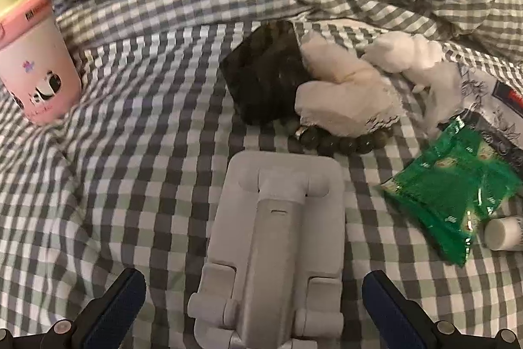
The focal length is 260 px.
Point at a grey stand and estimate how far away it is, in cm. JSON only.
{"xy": [276, 246], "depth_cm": 10.5}
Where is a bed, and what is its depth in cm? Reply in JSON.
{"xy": [71, 203], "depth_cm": 14.5}
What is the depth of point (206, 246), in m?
0.128
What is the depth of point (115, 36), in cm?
23.3
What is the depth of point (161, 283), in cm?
12.1
